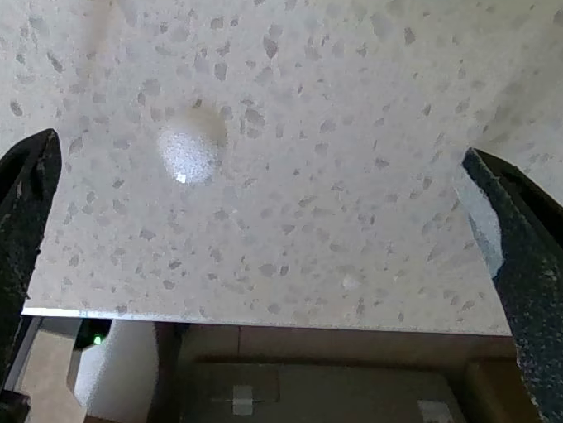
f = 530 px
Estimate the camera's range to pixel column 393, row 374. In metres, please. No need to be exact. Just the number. 1.37
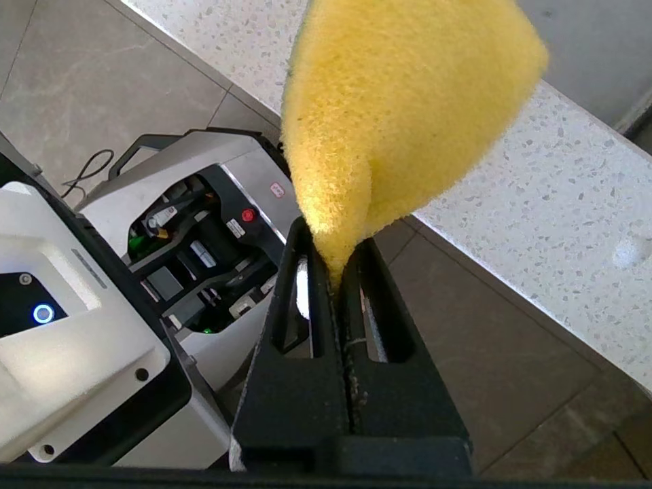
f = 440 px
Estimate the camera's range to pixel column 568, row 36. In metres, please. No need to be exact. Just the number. 0.43
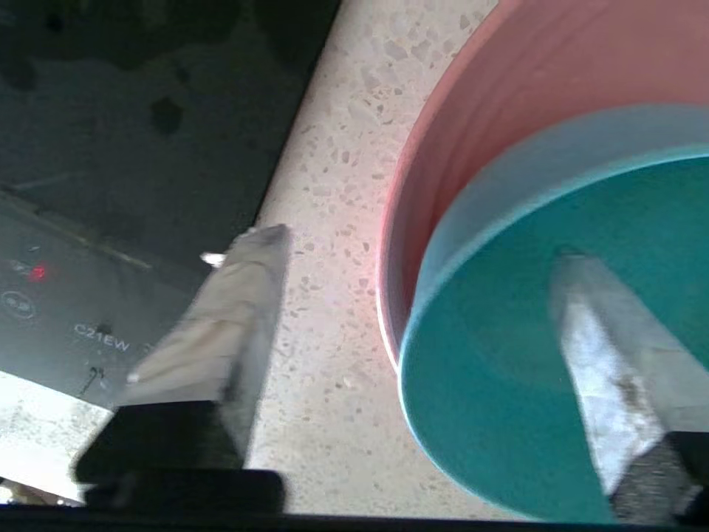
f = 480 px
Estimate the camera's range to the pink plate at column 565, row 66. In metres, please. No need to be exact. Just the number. 0.12
